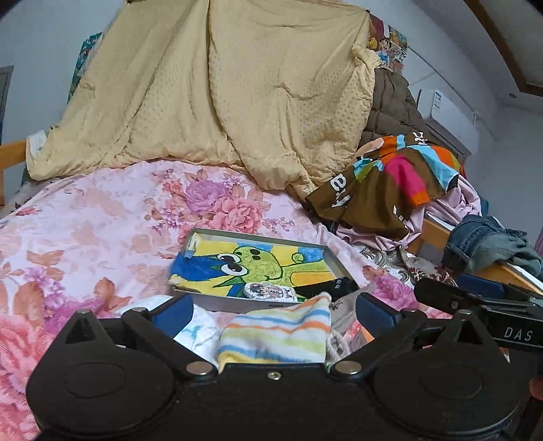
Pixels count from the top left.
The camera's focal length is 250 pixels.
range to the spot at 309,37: 97 cm.
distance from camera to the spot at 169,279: 39 cm.
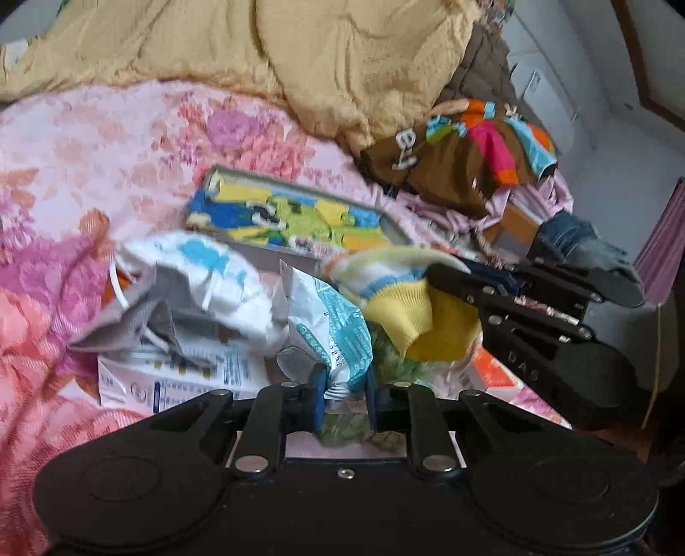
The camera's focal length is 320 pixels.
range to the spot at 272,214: 49 cm.
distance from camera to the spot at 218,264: 22 cm.
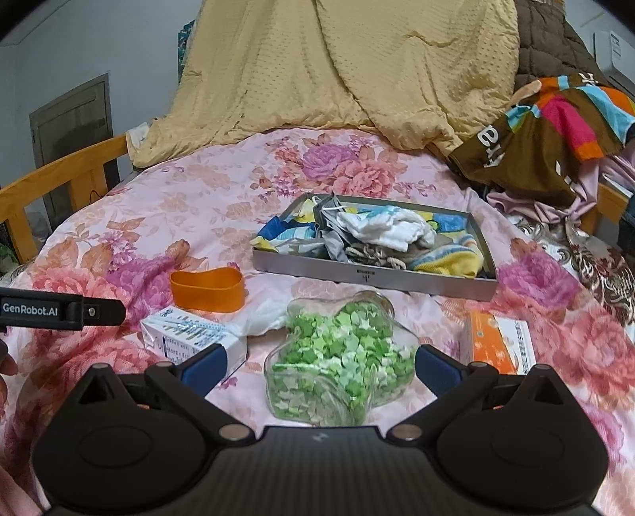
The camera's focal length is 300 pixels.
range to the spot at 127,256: 34 cm.
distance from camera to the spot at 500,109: 57 cm.
